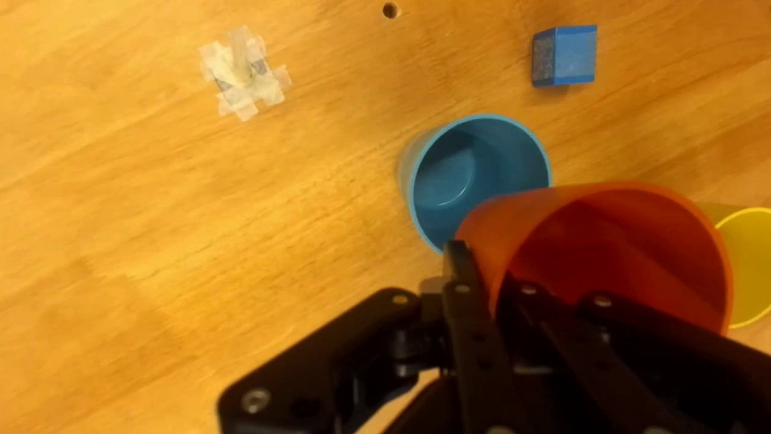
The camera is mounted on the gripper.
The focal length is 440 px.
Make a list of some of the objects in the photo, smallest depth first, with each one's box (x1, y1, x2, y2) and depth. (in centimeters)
1. white tape: [199, 26, 292, 121]; 26.9 cm
2. blue cube: [532, 25, 598, 87]; 27.3 cm
3. yellow cup: [698, 203, 771, 329]; 28.9 cm
4. blue cup: [397, 115, 552, 253]; 29.7 cm

